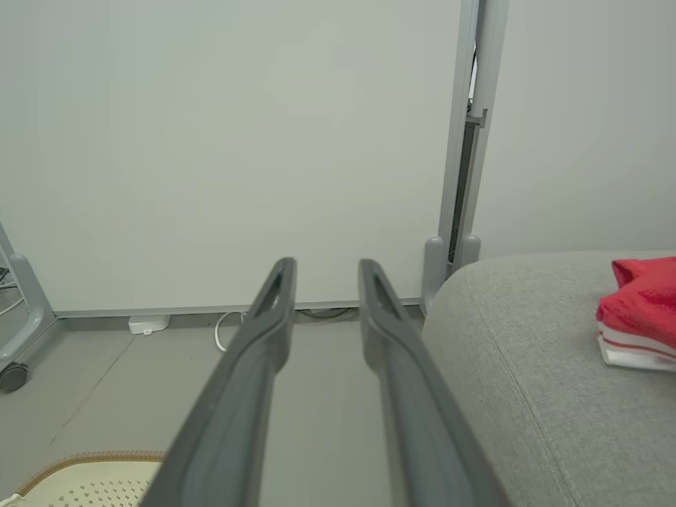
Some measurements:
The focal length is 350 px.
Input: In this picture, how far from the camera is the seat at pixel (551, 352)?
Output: 30.2 centimetres
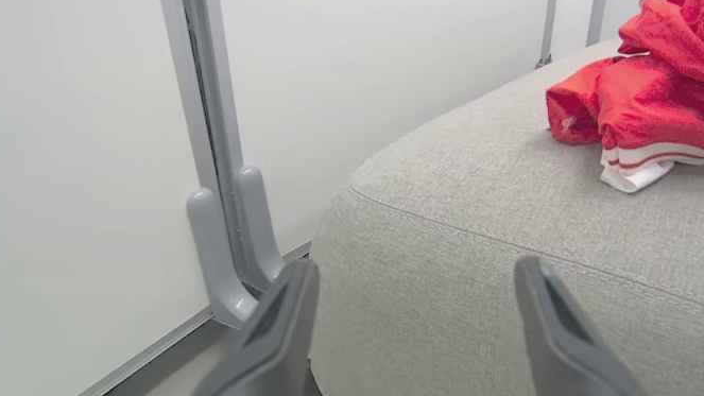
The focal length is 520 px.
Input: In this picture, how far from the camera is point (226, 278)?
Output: 72.1 centimetres
